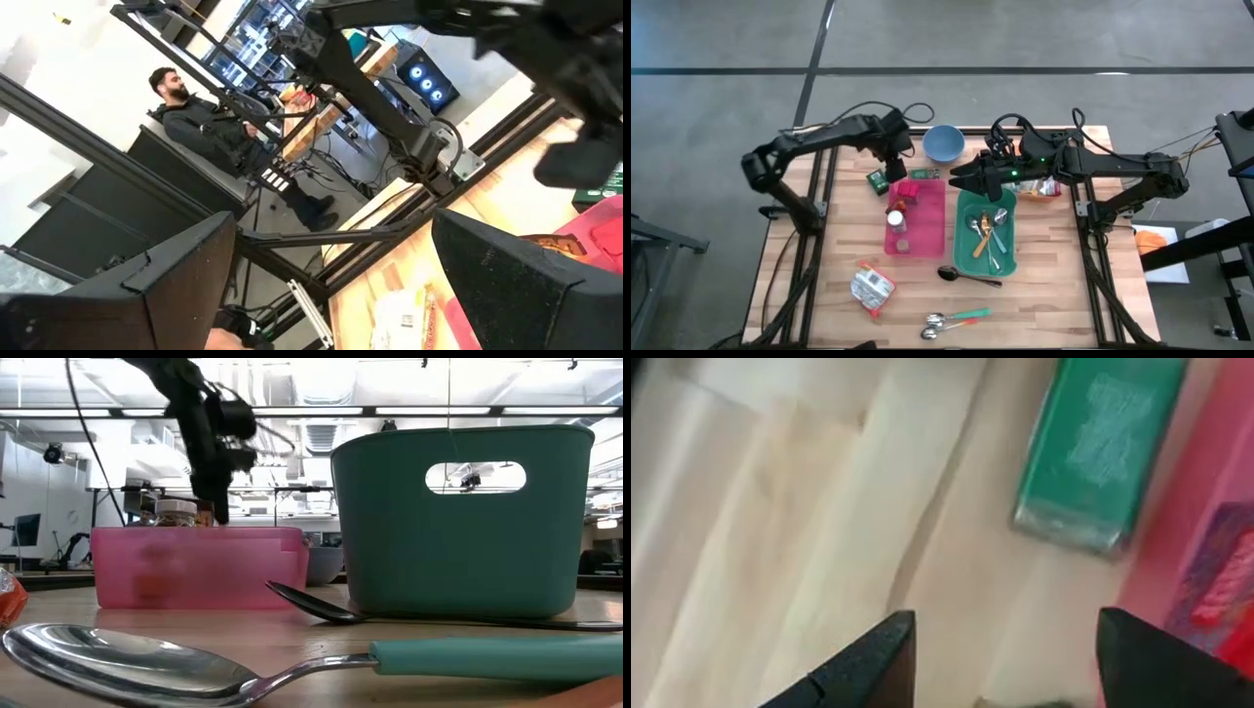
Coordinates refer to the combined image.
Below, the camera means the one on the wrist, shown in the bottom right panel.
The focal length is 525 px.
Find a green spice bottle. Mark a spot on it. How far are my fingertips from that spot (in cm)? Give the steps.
Where the fingertips would meet: at (1009, 630), depth ≈ 11.0 cm
Green spice bottle: at (1106, 421), depth ≈ 17.2 cm
Forward = object depth - fingertip depth = 17.2 - 11.0 = 6.2 cm
Right of the fingertips ≈ 3.8 cm
Down from the fingertips ≈ -5.8 cm
Straight-line distance = √(forward² + right² + down²) = √(6.2² + 3.8² + (-5.8)²) = 9.3 cm
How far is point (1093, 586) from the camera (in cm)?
21.7
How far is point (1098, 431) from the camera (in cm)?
17.3
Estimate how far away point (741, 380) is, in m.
0.219
